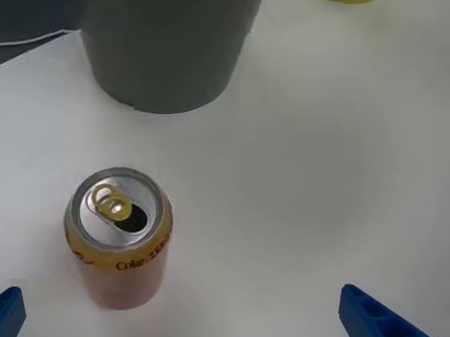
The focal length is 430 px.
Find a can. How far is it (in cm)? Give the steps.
Location: (120, 233)
Edges: (66, 238), (169, 238)
Size in pixels = 169 - 66 = 103 px
Real size ~ 6.0 cm
Distance = focal length * real size / size in pixels = 430 * 6.0 / 103 = 25.0 cm
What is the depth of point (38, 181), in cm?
39.0
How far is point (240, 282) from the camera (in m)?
0.361
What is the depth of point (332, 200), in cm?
41.0
